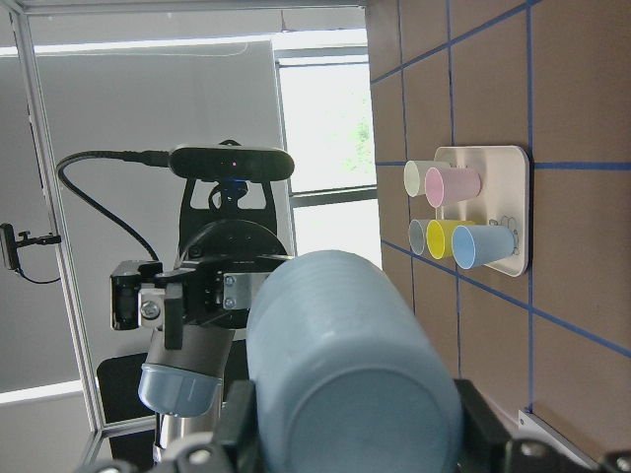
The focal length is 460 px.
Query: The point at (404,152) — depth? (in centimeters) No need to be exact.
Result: 119 cm or so.
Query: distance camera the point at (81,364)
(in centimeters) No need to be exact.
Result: 127 cm.
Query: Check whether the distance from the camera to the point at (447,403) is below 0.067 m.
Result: No
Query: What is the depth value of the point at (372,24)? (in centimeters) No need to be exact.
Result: Estimated at 130 cm.
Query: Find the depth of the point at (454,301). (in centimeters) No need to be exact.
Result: Roughly 103 cm from the viewpoint.
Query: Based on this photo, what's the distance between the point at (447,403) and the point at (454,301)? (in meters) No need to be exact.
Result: ~0.95 m
